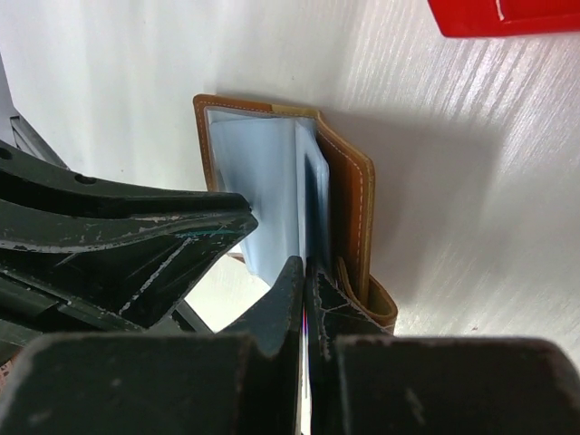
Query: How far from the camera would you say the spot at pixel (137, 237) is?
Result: Approx. 17.2 centimeters
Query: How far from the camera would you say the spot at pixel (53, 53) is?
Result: Approx. 39.3 centimeters
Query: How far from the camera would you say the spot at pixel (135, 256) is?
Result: Approx. 18.5 centimeters
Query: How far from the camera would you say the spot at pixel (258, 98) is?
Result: Approx. 19.9 centimeters
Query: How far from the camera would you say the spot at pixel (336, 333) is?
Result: Approx. 7.7 centimeters
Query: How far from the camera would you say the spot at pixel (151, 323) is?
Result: Approx. 19.8 centimeters
